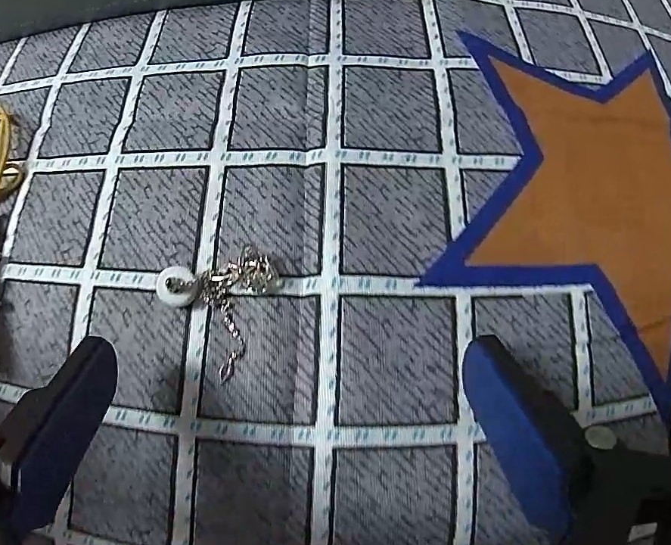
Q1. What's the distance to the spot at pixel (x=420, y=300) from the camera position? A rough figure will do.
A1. Approximately 13 centimeters

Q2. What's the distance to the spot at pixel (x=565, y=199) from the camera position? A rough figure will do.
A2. Approximately 14 centimeters

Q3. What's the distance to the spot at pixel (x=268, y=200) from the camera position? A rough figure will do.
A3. Approximately 14 centimeters

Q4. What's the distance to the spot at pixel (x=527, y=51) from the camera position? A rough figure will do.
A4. Approximately 17 centimeters

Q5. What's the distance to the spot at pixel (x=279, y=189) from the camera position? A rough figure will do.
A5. Approximately 15 centimeters

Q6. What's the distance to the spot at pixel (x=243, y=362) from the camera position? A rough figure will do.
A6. Approximately 13 centimeters

